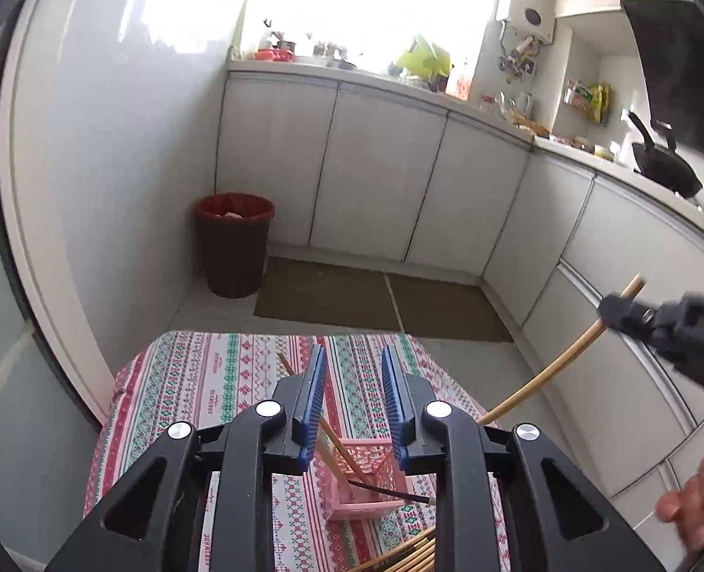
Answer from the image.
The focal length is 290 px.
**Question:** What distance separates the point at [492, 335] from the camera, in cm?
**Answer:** 106.1 centimetres

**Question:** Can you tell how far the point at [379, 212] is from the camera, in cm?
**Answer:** 109.9 centimetres

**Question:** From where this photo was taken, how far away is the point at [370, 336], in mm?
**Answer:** 529 millimetres

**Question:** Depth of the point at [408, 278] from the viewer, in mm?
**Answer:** 1290 millimetres

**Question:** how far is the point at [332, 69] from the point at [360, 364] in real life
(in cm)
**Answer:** 89.8 centimetres

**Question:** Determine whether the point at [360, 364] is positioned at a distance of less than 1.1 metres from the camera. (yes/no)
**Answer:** yes

